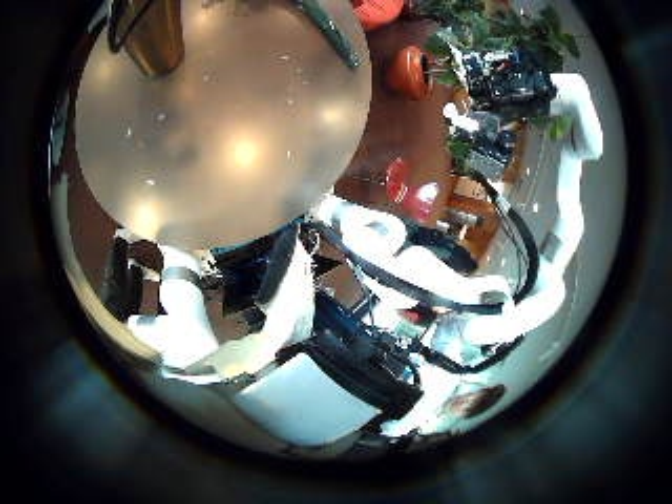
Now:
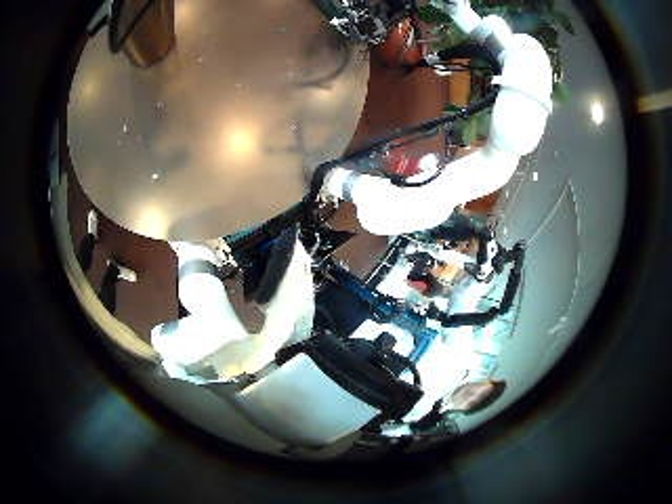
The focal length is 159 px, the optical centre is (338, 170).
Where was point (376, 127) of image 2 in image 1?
[376, 152]
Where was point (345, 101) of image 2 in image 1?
[346, 129]
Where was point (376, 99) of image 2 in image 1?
[381, 126]
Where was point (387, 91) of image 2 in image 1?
[392, 118]
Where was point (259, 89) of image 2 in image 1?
[263, 111]
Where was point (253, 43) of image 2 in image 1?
[262, 64]
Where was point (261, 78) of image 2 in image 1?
[266, 101]
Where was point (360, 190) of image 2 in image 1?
[352, 218]
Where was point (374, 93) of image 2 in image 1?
[379, 120]
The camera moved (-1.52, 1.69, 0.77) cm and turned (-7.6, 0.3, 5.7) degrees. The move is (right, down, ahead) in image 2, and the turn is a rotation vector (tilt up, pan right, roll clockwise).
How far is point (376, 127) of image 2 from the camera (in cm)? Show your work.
Same point in image 1: (376, 152)
Lens distortion: small
Corrected for the turn = (376, 152) rotated by (7.6, -0.3, -5.7) degrees = (373, 126)
Disparity in x = 373 - 376 = -3 px, too small to triangulate
Estimated depth ≈ 190.0 cm
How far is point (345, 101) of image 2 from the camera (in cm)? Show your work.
Same point in image 1: (346, 129)
Lens distortion: small
Corrected for the turn = (346, 129) rotated by (7.6, -0.3, -5.7) degrees = (340, 105)
Disparity in x = 340 - 345 = -5 px, too small to triangulate
Estimated depth ≈ 46.7 cm
